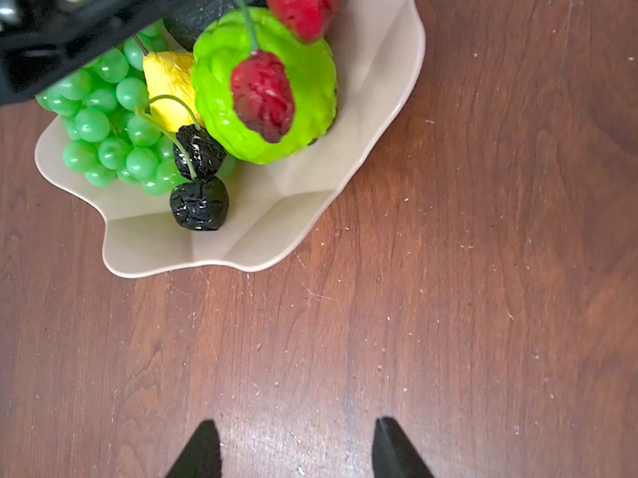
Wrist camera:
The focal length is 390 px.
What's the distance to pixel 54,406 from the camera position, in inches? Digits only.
12.6

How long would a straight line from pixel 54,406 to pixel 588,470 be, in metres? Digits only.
0.371

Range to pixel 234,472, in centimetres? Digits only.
25.7

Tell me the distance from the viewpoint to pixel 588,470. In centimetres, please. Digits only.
19.0

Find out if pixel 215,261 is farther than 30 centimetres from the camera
no

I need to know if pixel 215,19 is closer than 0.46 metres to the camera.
yes

